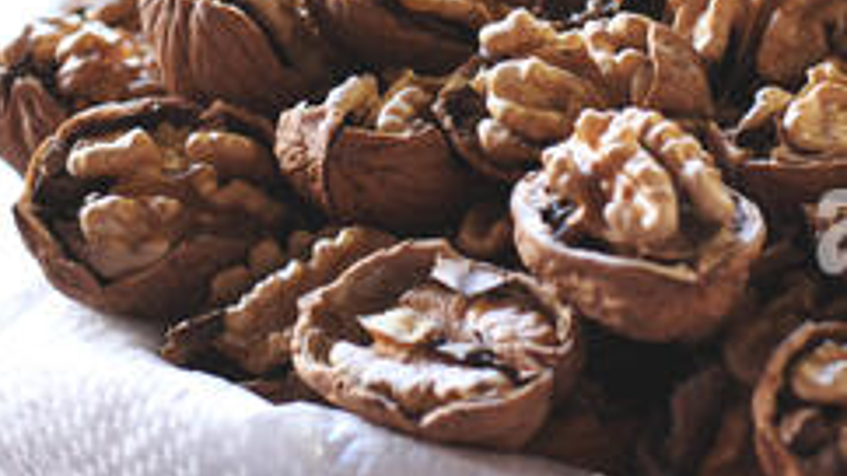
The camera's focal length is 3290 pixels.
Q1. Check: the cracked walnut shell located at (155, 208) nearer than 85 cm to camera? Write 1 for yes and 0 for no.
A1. 1

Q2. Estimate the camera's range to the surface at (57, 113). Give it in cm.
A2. 50.4 cm.

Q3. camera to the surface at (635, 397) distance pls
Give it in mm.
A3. 458 mm.

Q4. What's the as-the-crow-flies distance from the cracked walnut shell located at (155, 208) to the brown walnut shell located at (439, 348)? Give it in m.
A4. 0.052 m.

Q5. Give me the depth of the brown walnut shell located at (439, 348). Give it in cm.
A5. 45.1 cm.

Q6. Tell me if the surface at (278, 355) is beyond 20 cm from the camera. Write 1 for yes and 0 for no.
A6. 1

